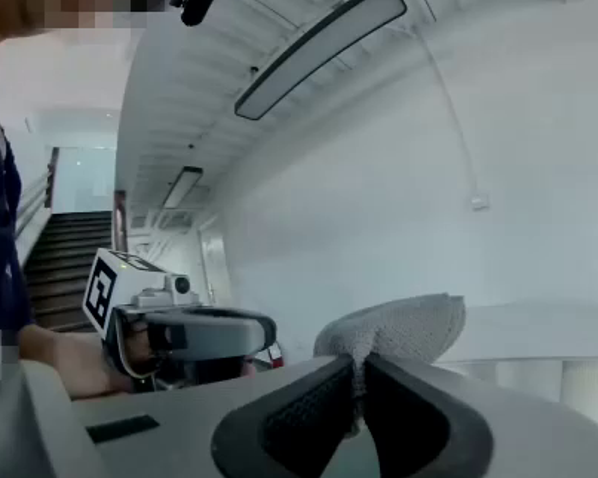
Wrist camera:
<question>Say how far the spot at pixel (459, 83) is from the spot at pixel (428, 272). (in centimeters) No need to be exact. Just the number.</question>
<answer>112</answer>
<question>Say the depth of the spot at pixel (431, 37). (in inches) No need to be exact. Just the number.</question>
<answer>38</answer>
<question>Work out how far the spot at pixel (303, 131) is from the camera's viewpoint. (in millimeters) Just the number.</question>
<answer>1824</answer>
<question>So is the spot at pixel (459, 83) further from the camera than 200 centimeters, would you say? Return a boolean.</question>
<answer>false</answer>
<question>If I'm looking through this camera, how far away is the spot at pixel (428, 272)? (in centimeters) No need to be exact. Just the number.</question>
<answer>113</answer>
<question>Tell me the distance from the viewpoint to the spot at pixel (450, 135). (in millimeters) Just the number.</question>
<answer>970</answer>
